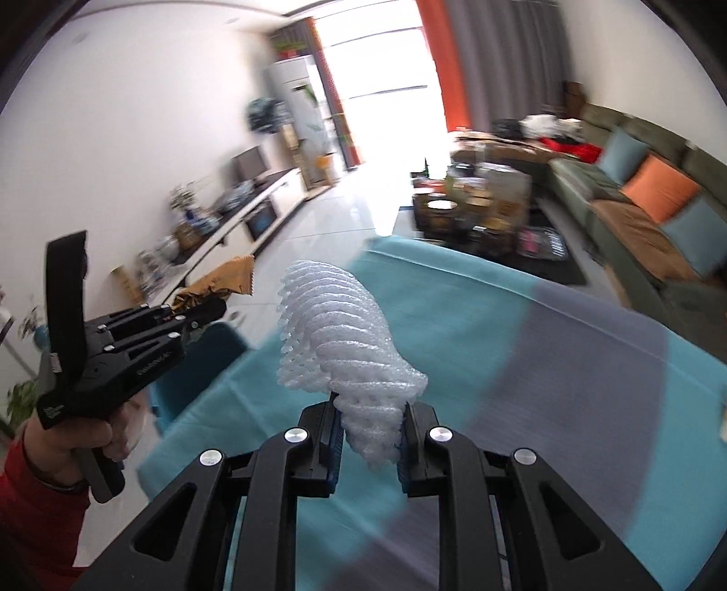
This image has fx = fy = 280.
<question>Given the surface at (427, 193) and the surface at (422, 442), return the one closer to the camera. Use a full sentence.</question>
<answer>Of the surface at (427, 193) and the surface at (422, 442), the one in front from the camera's view is the surface at (422, 442).</answer>
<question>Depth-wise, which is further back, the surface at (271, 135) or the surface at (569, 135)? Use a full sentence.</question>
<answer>Between the surface at (271, 135) and the surface at (569, 135), the greater distance from the camera belongs to the surface at (271, 135).</answer>
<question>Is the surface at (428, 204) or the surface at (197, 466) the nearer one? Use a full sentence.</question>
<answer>Looking at the surface at (428, 204) and the surface at (197, 466), what sits nearer the lens is the surface at (197, 466).</answer>
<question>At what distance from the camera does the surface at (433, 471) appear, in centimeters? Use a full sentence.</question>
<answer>The picture puts the surface at (433, 471) at a depth of 6.7 cm.</answer>
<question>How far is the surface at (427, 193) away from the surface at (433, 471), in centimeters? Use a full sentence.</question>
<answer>The distance of the surface at (427, 193) from the surface at (433, 471) is about 105.2 cm.</answer>
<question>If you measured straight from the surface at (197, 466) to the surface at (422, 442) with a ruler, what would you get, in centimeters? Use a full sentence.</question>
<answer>From the surface at (197, 466) to the surface at (422, 442) it is 6.6 cm.</answer>
